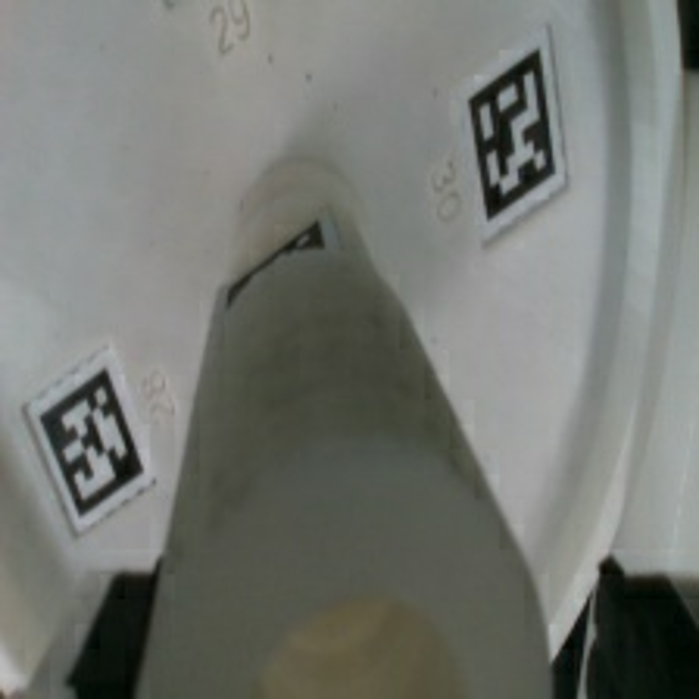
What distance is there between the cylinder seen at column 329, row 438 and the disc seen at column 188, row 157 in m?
0.094
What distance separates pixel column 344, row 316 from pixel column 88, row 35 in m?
0.090
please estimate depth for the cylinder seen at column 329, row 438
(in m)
0.045
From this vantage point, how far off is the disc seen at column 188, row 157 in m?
0.124
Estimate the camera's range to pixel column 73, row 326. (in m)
0.130
